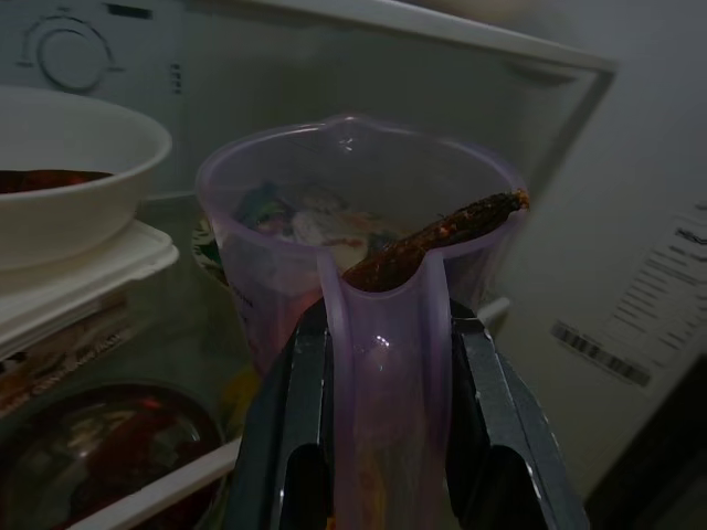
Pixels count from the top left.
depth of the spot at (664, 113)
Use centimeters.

It's 29.4 cm away.

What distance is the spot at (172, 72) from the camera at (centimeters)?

Somewhere near 41.3 cm.

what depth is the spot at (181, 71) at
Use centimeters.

The spot at (181, 71) sits about 41.8 cm away.

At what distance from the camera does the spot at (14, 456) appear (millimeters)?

Roughly 340 mm from the viewpoint.

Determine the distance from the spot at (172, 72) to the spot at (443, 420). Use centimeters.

Roughly 43.5 cm in a straight line.

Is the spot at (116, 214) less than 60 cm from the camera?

Yes

